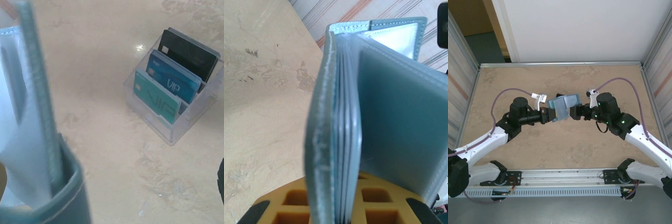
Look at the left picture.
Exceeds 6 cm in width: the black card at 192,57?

nope

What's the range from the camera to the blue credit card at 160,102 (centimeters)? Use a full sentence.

In camera coordinates, the blue credit card at 160,102 has a depth of 30.7 cm.

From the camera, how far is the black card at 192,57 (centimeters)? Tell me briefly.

The depth of the black card at 192,57 is 28.6 cm.

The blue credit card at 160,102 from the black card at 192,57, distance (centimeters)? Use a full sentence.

The direct distance between the blue credit card at 160,102 and the black card at 192,57 works out to 7.3 cm.

